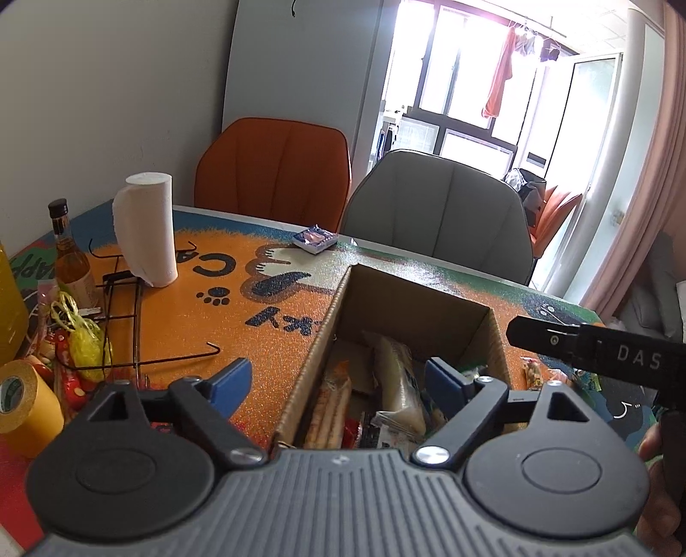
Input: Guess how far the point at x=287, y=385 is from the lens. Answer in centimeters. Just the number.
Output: 30.6
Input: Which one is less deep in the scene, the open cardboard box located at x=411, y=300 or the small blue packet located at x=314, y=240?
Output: open cardboard box
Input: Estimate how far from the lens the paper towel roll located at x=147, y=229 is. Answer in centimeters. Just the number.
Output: 33.2
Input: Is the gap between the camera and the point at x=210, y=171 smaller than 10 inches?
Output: No.
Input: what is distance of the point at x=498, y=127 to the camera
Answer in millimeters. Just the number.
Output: 2686
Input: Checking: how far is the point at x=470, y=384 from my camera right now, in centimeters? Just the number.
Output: 10.2
